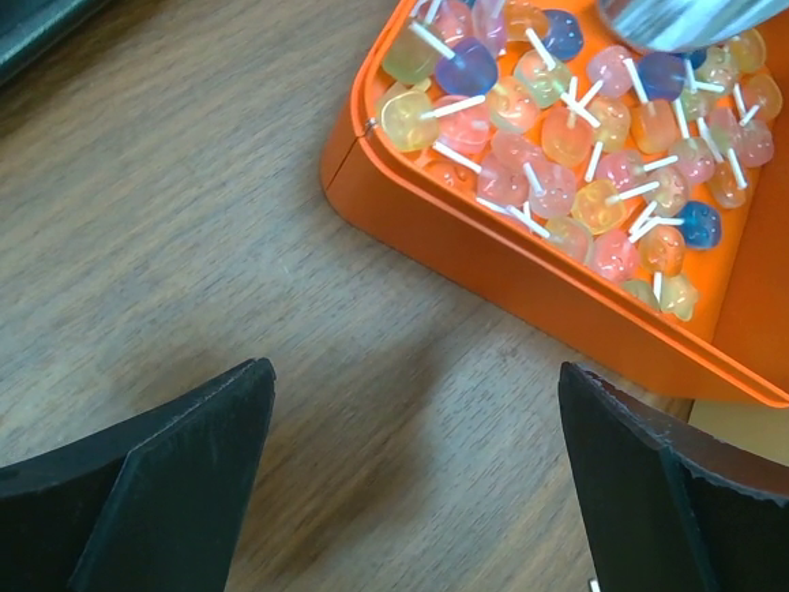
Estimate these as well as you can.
[request] Give the distance from the end effector fingertips to the orange tray at pixel (x=761, y=338). [inches] Digits only.
[reply] 5.8
